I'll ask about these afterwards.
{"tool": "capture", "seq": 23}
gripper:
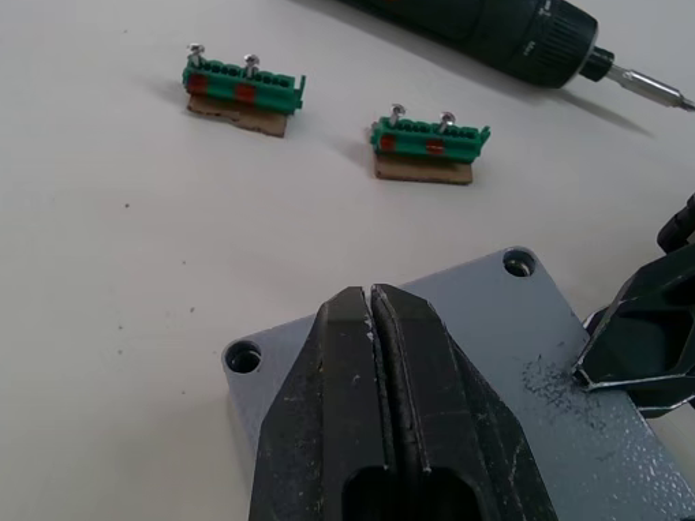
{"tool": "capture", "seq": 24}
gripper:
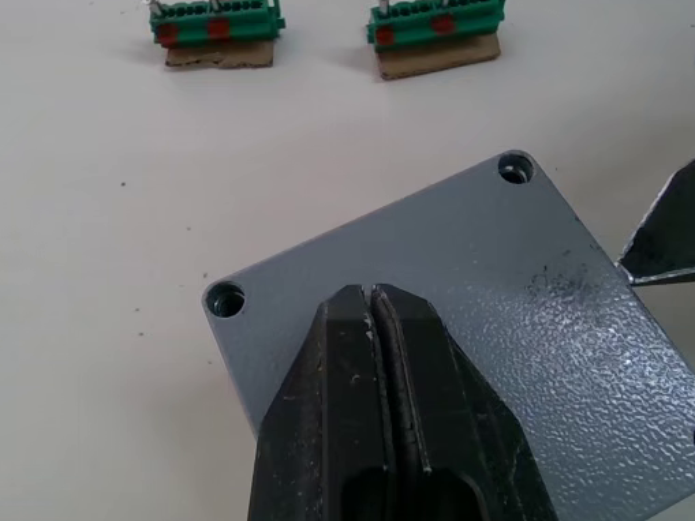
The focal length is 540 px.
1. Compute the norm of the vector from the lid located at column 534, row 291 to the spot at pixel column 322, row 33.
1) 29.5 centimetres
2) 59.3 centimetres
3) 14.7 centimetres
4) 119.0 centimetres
3
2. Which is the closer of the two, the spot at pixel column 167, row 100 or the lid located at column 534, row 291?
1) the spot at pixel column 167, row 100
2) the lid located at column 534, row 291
2
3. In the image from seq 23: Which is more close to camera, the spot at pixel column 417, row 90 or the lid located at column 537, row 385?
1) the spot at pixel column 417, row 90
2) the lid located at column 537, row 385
2
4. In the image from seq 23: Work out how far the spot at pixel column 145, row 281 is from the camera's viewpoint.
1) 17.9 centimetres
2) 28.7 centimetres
1
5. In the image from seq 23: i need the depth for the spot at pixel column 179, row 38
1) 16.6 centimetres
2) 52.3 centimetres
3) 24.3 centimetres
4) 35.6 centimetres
3
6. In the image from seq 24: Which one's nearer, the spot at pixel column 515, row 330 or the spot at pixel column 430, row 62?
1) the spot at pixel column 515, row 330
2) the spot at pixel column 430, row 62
1
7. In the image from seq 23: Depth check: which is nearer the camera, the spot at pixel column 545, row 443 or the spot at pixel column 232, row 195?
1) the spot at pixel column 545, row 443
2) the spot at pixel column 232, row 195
1
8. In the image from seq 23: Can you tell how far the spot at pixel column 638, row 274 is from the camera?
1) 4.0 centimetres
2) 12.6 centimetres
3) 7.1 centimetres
2
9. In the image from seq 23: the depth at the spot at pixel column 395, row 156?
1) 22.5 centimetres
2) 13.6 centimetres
1
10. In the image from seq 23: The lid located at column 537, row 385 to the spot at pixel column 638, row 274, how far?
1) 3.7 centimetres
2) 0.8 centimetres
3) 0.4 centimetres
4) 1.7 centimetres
1
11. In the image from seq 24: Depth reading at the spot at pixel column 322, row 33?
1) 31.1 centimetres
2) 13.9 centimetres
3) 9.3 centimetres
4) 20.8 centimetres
4
